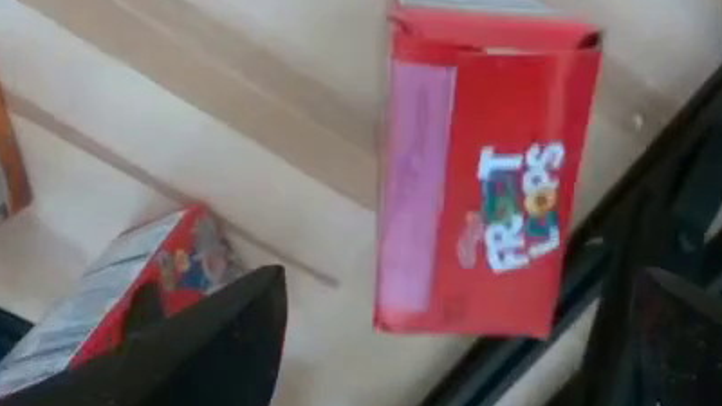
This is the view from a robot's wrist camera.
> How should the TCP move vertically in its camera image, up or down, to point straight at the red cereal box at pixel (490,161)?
up
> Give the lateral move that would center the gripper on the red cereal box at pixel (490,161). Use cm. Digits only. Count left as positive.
-0.7
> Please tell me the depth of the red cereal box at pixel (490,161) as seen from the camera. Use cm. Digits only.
11.9
